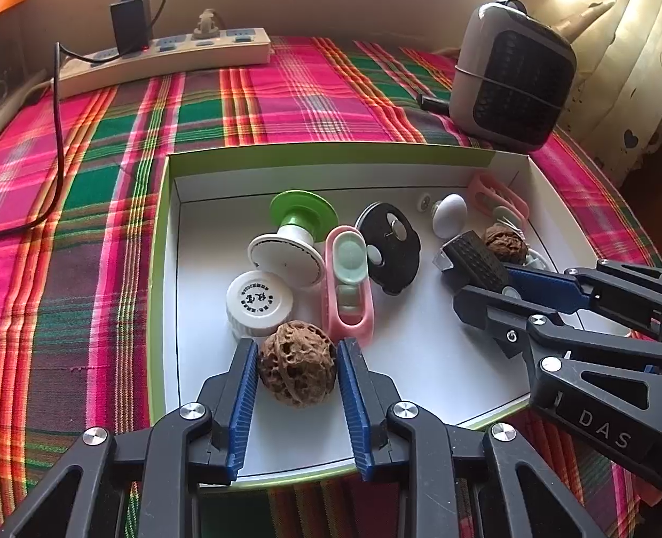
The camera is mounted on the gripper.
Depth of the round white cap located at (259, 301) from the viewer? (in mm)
About 122 millimetres from the camera.

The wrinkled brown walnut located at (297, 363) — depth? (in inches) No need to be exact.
Depth: 4 inches.

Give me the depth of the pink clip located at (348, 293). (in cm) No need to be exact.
13 centimetres or so.

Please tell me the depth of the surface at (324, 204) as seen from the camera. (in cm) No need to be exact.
About 14 centimetres.

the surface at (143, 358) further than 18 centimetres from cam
No.

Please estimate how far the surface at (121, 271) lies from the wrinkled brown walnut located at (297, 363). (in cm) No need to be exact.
Looks like 10 centimetres.

